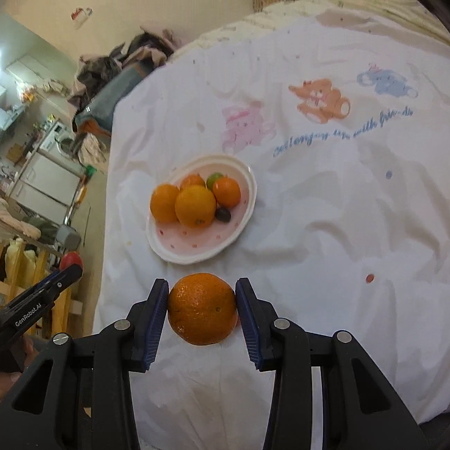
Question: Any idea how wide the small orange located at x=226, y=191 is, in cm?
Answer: approximately 3.7 cm

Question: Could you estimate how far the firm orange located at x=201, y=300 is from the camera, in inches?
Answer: approximately 4.2 in

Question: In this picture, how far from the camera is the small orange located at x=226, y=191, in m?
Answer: approximately 0.297 m

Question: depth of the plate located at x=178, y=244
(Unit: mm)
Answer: approximately 338 mm

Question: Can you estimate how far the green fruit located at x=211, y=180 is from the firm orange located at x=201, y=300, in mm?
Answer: approximately 256 mm

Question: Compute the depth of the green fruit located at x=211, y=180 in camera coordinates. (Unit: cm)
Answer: approximately 33.5 cm

